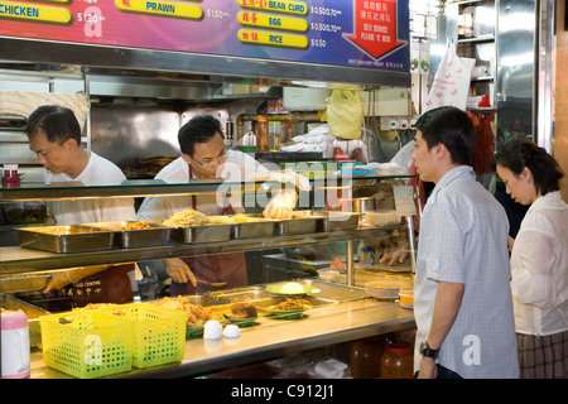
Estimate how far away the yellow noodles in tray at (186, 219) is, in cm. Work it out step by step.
Edge pixels: (162, 223), (209, 219)
Actual size ≈ 22.4 cm
Size in the image = √((209 − 162)² + (223 − 219)²) = 47 px
Focal length ≈ 660 px
Depth = focal length × actual size / size in the image = 660 × 22.4 / 47 = 314.6 cm
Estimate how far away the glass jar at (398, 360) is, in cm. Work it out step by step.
Edge pixels: (396, 342), (396, 378)
Actual size ≈ 18.7 cm
Size in the image = 378 − 342 = 36 px
Depth = focal length × actual size / size in the image = 660 × 18.7 / 36 = 342.8 cm
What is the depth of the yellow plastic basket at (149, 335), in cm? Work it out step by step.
Edge pixels: (104, 311), (184, 311)
Actual size ≈ 30.6 cm
Size in the image = 184 − 104 = 80 px
Depth = focal length × actual size / size in the image = 660 × 30.6 / 80 = 252.4 cm
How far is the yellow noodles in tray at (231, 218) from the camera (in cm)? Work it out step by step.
Edge pixels: (210, 220), (257, 217)
Actual size ≈ 23.4 cm
Size in the image = √((257 − 210)² + (220 − 217)²) = 47 px
Depth = focal length × actual size / size in the image = 660 × 23.4 / 47 = 328.6 cm
